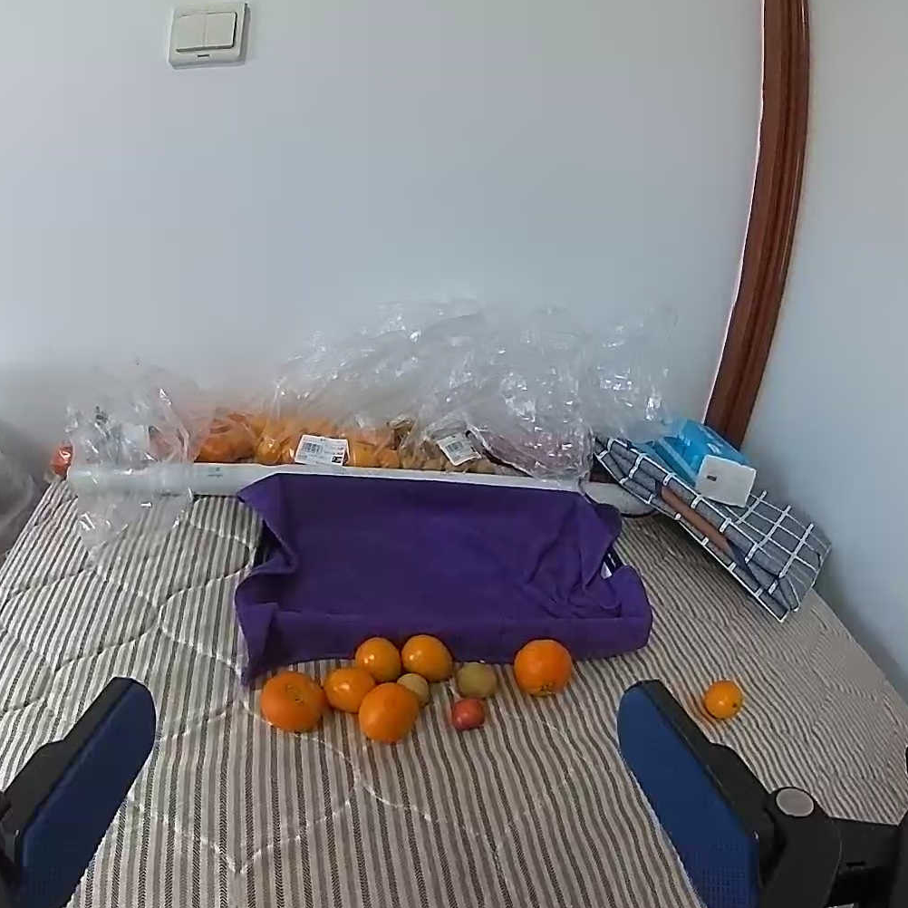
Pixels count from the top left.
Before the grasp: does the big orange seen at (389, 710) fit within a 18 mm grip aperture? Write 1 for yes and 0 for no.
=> 0
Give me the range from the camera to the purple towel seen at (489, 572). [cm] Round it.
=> 50 cm.
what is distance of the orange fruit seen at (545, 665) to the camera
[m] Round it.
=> 0.38 m.
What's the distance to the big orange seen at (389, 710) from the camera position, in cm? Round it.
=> 34 cm.
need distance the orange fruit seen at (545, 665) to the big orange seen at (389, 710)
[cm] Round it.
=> 12 cm.
